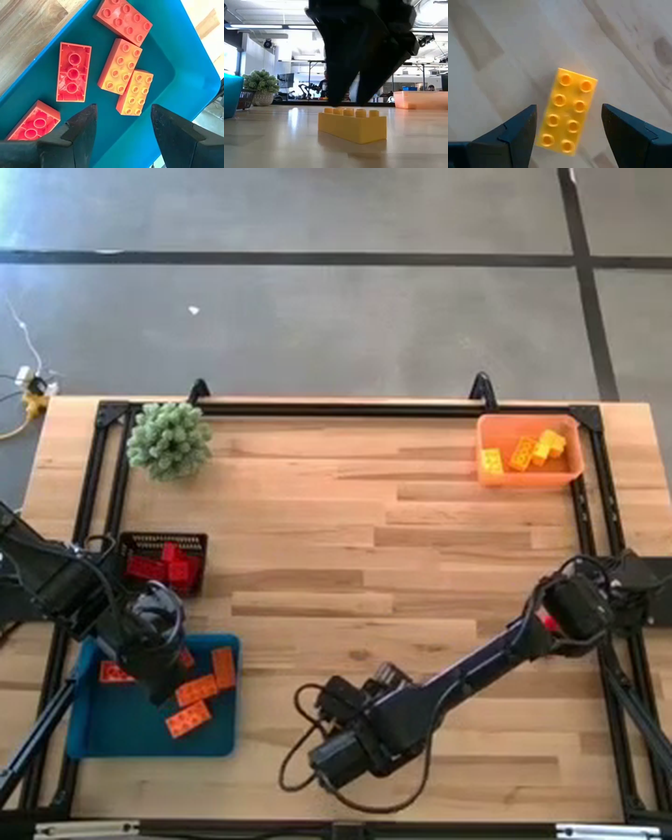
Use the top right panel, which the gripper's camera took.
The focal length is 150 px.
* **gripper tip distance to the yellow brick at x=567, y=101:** 0.7 centimetres.
